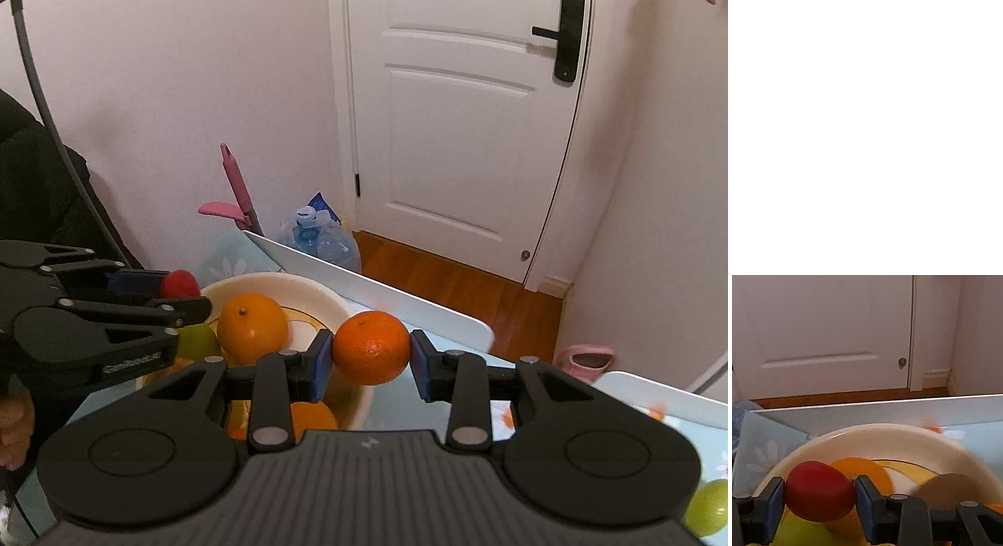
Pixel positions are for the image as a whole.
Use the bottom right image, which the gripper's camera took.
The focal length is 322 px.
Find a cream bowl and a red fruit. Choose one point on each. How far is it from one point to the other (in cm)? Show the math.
Cream bowl: at (932, 447), depth ≈ 26.1 cm
Red fruit: at (820, 496), depth ≈ 14.2 cm
Gap in the image plane ≈ 9.6 cm
Depth gap = 26.1 - 14.2 = 11.9 cm
Total distance = sqrt(gap in the image plane^2 + depth gap^2) = sqrt(9.6^2 + 11.9^2) = 15.3 cm
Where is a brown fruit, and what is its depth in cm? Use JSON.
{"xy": [945, 487], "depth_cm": 21.9}
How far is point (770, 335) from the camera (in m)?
1.258
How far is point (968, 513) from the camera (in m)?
0.088
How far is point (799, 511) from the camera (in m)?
0.145
